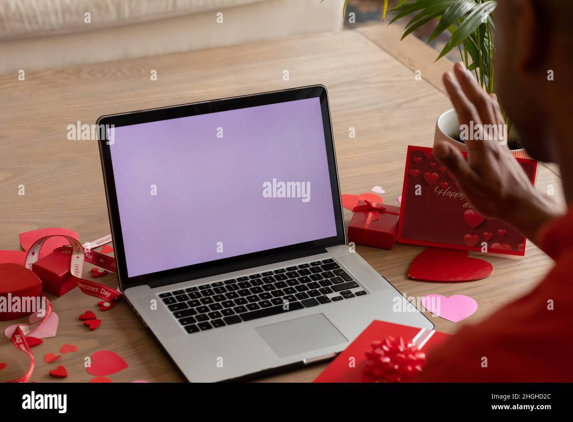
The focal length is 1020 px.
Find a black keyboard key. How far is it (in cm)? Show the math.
Location: (271, 311)
Edges: (240, 317), (302, 305)
Size in the image = √((302 - 240)² + (317 - 305)²) = 63 px
Real size ≈ 8.0 cm
Depth = focal length × real size / size in the image = 1020 × 8.0 / 63 = 129.5 cm
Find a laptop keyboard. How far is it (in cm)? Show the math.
Location: (261, 294)
Edges: (169, 310), (355, 280)
Size in the image = √((355 - 169)² + (310 - 280)²) = 188 px
Real size ≈ 24.5 cm
Depth = focal length × real size / size in the image = 1020 × 24.5 / 188 = 132.9 cm
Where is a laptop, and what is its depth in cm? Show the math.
Location: (239, 234)
Edges: (152, 110), (326, 358)
Size in the image = √((326 - 152)² + (358 - 110)²) = 303 px
Real size ≈ 40.2 cm
Depth = focal length × real size / size in the image = 1020 × 40.2 / 303 = 135.3 cm
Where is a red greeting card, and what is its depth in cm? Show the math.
Location: (449, 209)
Edges: (403, 185), (523, 250)
Size in the image = √((523 - 403)² + (250 - 185)²) = 136 px
Real size ≈ 19.5 cm
Depth = focal length × real size / size in the image = 1020 × 19.5 / 136 = 146.2 cm
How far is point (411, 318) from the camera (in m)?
1.321
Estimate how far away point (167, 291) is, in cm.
132.8
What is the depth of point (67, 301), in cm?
133.7
